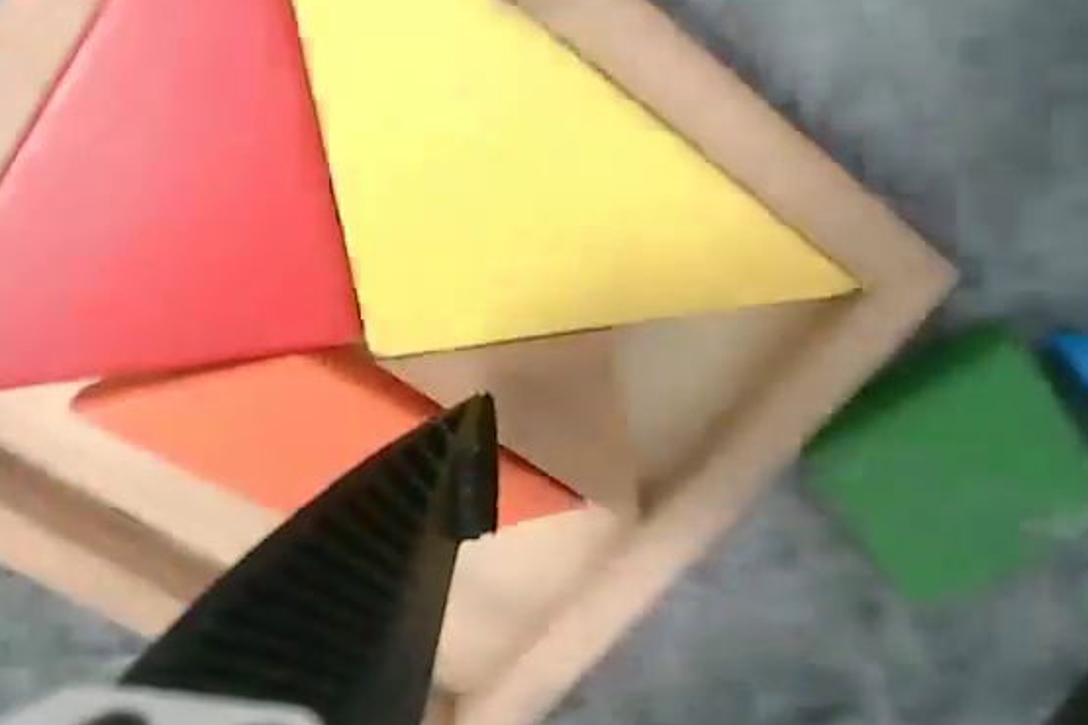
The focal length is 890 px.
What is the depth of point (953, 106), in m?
0.127
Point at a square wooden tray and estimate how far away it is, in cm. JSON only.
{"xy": [67, 504], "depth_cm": 13.6}
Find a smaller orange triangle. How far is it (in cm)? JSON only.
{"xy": [267, 430], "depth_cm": 13.0}
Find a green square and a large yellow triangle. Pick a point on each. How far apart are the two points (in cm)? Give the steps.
Green square: at (955, 465), depth ≈ 13.9 cm
Large yellow triangle: at (516, 198), depth ≈ 11.9 cm
Difference in the image plane ≈ 7.8 cm
Depth difference = 13.9 - 11.9 = 2.0 cm
Distance = √(difference in the image plane² + depth difference²) = √(7.8² + 2.0²) = 8.1 cm
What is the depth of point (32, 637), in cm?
15.1
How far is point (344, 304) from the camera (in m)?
0.123
